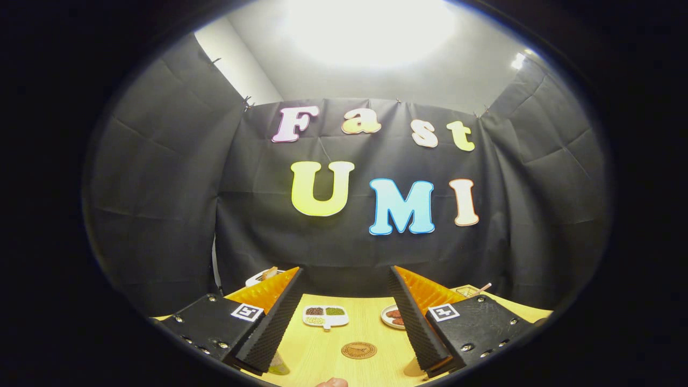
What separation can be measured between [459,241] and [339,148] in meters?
0.802

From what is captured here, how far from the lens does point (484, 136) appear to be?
0.814 m

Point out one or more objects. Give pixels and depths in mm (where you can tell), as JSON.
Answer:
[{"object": "coaster", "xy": [358, 350]}, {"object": "wooden tabletop", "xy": [322, 349]}, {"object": "white divided dish", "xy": [325, 316], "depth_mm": 453}, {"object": "small plate", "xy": [392, 316], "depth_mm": 438}]

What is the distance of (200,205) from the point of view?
2.143 feet

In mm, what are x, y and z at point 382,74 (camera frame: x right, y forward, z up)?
(328, 1300, 1438)

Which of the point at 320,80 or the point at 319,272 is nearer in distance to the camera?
the point at 319,272

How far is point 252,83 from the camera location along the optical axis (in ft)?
3.519

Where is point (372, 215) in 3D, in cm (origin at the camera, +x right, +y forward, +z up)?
(9.9, 76.0, -7.6)

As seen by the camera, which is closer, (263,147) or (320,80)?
(263,147)

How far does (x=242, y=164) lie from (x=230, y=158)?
0.397ft

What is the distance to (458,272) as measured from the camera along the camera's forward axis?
69.8 centimetres

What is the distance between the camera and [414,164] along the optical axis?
80.9 centimetres

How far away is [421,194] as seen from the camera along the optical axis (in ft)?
2.558

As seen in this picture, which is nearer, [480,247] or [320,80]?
[480,247]

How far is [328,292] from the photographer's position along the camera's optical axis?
687 millimetres

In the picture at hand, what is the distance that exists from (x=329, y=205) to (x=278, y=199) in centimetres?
24.4

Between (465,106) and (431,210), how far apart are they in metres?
1.760

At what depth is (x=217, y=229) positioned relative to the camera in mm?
735
